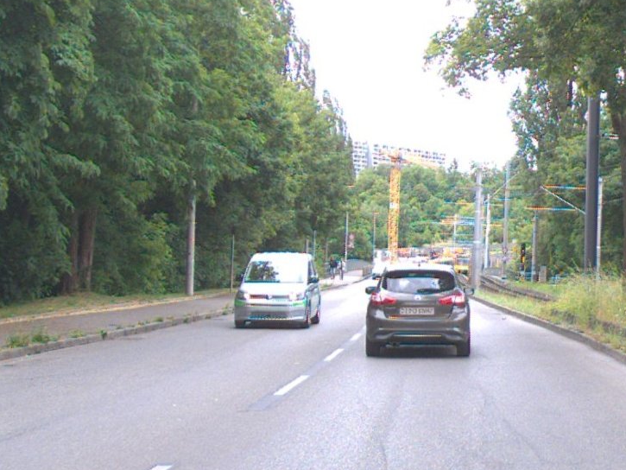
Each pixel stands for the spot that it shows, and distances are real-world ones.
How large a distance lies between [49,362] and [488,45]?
55.1 ft

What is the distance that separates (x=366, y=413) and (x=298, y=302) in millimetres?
20049

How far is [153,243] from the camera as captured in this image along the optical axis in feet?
164

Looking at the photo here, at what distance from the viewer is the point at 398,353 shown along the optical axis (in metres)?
24.3

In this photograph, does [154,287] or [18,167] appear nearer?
[18,167]

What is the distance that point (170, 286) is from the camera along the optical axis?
53.5 meters

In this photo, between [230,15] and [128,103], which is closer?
[128,103]

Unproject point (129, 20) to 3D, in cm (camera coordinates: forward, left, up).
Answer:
(3400, 429, 483)

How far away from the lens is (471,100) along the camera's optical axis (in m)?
34.8

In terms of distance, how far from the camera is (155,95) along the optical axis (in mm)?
35927

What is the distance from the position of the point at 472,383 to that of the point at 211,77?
29.8 m

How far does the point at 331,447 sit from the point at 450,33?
74.5 ft

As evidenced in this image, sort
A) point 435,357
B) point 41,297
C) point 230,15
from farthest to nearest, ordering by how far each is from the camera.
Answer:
point 230,15, point 41,297, point 435,357

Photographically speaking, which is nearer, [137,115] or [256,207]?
[137,115]

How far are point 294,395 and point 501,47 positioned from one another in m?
16.3

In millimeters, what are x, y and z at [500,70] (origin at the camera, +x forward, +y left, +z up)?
(30659, -4119, 3473)

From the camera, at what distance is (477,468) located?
412 inches

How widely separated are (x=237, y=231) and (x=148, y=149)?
62.2 feet

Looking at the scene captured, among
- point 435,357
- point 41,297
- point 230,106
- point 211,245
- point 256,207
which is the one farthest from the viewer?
point 211,245

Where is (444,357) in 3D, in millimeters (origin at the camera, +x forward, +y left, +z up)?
(23492, -2209, -1967)

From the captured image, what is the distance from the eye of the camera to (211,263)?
2318 inches

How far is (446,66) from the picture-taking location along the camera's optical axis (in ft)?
103

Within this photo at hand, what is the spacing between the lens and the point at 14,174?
30021 mm
